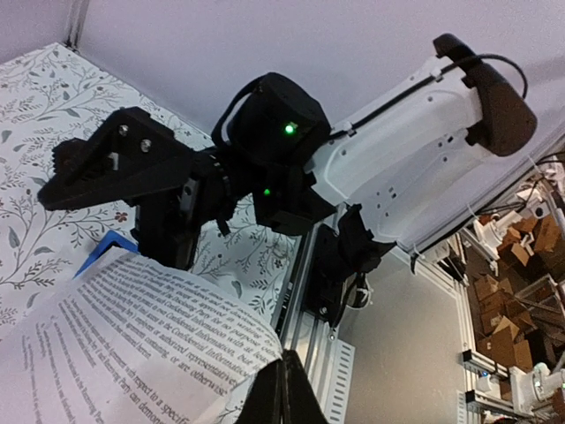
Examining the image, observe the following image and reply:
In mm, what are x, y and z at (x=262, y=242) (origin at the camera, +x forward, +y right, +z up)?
(490, -28, -57)

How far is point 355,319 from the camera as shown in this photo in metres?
0.490

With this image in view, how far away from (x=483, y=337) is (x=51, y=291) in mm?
2977

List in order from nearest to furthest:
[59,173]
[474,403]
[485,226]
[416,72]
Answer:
[59,173], [416,72], [474,403], [485,226]

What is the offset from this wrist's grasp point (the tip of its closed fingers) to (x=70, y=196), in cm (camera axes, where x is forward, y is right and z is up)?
(2.3, -9.7, 5.8)

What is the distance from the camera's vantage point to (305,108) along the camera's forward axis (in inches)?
8.81

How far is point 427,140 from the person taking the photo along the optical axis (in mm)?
256

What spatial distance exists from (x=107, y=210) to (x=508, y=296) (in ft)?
10.922

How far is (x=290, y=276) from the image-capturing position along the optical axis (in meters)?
0.476

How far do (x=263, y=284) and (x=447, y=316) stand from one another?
0.525 metres

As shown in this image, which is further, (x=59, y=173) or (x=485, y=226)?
(x=485, y=226)

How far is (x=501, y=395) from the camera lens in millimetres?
555

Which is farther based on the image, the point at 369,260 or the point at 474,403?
the point at 474,403

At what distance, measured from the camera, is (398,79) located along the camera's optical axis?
49.1 centimetres

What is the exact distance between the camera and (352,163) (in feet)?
0.865

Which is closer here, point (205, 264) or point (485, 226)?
point (205, 264)

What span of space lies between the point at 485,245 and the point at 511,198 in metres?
0.648

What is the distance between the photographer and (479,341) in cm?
205.8

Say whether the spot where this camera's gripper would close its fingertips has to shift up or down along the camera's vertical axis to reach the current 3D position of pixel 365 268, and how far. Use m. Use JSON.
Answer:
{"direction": "down", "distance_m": 0.038}

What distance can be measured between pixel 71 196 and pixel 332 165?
0.209 m

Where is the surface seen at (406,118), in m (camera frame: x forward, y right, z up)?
(0.236, 0.109, 0.076)

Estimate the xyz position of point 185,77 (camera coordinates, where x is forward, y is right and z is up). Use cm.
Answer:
(58.0, -20.1, 27.8)

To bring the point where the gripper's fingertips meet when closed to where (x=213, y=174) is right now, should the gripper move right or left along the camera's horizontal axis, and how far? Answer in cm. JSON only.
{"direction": "left", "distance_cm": 4.3}

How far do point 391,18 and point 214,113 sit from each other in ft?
1.325

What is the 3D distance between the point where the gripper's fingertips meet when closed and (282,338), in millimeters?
336

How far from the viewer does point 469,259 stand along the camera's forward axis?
297.9 centimetres

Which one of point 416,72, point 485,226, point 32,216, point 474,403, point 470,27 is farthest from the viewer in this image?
point 485,226
